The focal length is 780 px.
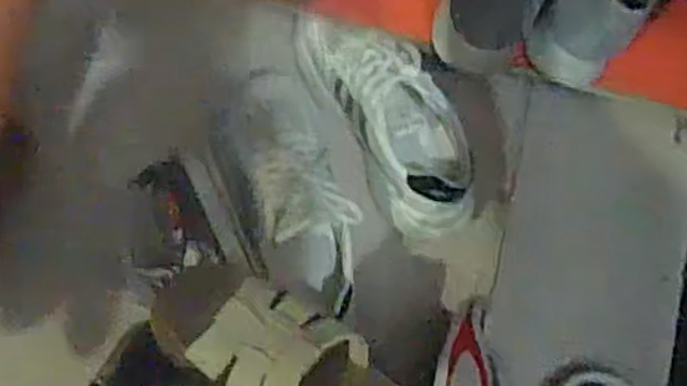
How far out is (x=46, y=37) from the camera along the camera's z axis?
0.706 m

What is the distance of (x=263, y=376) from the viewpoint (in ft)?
1.798

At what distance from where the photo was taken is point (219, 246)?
0.650 meters

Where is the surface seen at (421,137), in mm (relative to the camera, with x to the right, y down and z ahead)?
(71, -52, 743)

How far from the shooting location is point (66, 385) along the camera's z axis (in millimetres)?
710

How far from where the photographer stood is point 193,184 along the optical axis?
2.185 feet

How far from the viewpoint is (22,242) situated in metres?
0.702

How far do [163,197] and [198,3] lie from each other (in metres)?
0.209

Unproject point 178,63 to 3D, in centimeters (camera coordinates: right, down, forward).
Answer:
(-16.6, -13.0, 76.6)

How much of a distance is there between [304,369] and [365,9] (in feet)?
1.259

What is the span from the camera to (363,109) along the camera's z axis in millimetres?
687

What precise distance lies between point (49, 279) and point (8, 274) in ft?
0.125

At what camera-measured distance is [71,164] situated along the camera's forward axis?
2.383ft

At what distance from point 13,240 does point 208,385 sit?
274 mm

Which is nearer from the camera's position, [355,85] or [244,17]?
[355,85]

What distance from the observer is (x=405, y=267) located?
77.3cm

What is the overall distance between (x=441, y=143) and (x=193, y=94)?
25.0 cm

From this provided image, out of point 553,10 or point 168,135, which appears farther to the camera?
point 168,135

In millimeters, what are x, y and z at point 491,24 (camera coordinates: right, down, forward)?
(127, -148, 706)

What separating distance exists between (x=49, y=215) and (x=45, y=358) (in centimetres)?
13.7

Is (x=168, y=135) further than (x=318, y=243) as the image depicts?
Yes
